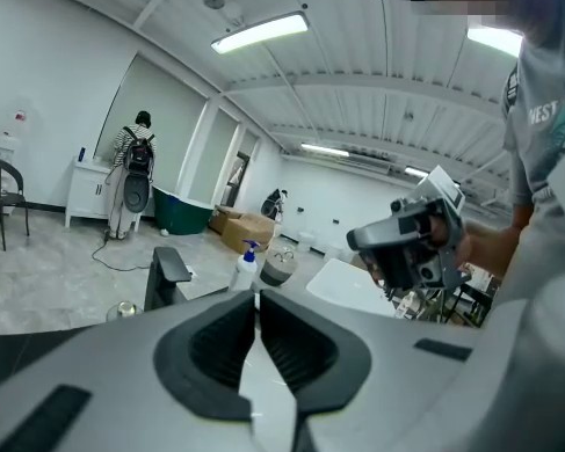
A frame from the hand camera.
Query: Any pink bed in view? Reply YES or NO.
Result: NO.
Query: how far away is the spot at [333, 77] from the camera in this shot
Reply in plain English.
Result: About 1.70 metres.
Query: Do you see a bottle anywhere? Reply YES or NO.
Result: YES.
